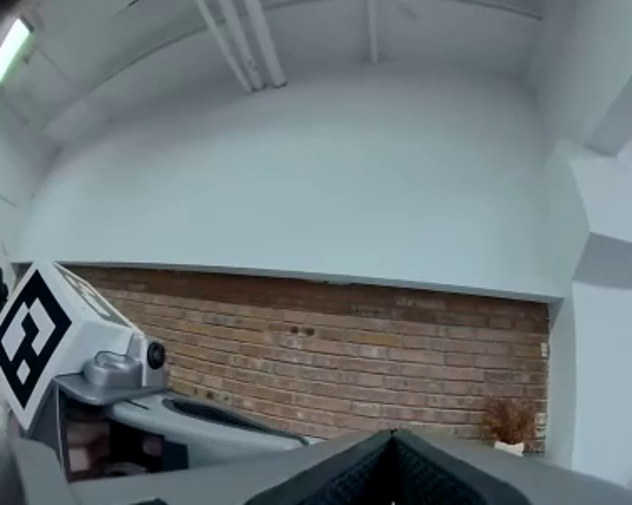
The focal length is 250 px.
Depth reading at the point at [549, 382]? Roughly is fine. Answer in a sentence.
It's about 66 centimetres away.

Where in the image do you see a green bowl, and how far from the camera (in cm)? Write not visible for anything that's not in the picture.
not visible

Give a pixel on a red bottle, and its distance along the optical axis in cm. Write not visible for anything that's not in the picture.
not visible

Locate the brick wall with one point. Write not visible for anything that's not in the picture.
[306, 331]

